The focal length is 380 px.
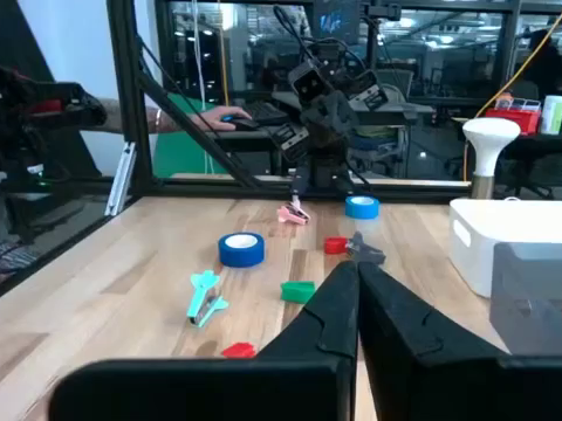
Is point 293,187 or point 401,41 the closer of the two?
point 293,187

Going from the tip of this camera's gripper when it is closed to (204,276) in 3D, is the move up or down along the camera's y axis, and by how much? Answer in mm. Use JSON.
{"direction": "down", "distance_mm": 51}

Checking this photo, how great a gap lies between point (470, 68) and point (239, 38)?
209.9 cm

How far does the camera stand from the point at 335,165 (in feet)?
2.414

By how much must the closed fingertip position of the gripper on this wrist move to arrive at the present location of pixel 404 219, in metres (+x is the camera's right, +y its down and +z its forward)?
(0.200, -0.003, 0.555)

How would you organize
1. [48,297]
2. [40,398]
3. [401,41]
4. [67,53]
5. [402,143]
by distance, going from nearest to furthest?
[40,398], [48,297], [67,53], [402,143], [401,41]

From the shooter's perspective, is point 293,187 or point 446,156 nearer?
point 293,187

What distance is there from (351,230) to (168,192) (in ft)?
1.275

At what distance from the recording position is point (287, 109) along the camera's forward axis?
61.3 centimetres

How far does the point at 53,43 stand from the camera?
2272 millimetres

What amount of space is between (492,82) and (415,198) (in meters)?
3.276

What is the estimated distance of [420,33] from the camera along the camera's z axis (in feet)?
10.802

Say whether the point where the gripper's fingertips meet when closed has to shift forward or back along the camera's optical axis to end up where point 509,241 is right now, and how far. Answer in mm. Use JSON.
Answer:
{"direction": "forward", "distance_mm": 266}

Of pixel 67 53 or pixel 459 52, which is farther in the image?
pixel 459 52

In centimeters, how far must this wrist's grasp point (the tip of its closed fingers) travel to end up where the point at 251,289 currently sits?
36.1

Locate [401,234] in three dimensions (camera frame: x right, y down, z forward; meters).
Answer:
(0.195, 0.039, 0.596)

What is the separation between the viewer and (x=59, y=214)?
2.271 feet

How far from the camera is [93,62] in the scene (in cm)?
245.8

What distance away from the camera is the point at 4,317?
1.361 ft

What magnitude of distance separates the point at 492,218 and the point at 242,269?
35.5 centimetres

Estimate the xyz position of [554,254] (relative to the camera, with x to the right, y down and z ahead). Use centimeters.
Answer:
(29.6, 4.8, 37.6)

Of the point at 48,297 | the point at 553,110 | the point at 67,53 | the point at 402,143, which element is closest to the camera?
the point at 48,297

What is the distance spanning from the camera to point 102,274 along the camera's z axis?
19.43 inches

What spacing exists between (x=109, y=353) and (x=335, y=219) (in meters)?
0.413

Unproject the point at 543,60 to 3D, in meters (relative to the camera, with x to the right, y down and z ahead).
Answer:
(2.337, -1.344, 3.097)

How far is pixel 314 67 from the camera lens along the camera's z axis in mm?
551
